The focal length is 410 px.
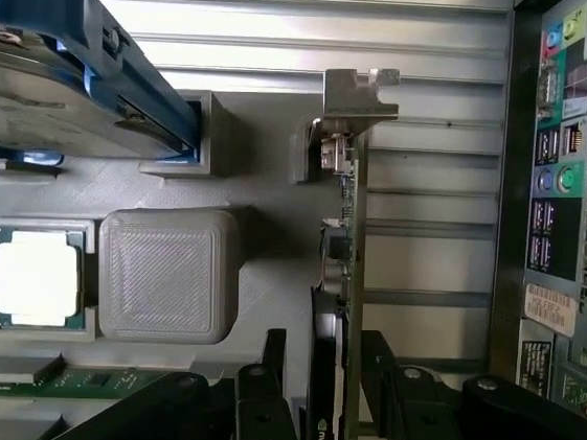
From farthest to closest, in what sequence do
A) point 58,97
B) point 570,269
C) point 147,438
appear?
point 570,269 → point 58,97 → point 147,438

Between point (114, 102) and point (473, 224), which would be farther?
point (473, 224)

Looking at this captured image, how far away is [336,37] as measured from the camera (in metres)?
0.23

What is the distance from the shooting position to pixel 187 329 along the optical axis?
0.09m

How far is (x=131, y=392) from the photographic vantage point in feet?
0.68

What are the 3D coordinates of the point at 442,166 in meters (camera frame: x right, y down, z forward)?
(0.084, -0.030, 0.233)

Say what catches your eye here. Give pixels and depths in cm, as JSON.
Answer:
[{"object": "grey holder", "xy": [260, 285], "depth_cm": 22.8}, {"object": "gpu", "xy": [347, 237], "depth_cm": 15.3}]

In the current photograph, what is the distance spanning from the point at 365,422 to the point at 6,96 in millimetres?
231

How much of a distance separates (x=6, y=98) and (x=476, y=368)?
25.2cm

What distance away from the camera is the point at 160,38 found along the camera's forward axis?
0.23 metres

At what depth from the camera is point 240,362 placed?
227mm

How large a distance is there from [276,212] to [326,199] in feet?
0.09

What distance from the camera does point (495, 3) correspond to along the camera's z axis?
22.9 centimetres

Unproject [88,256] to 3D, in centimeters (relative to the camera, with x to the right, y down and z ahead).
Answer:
(-11.0, 2.0, 21.8)

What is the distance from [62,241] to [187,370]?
96mm

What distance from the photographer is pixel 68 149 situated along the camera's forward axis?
20.2cm

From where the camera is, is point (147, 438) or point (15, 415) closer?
point (147, 438)

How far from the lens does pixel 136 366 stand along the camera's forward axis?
0.749 ft
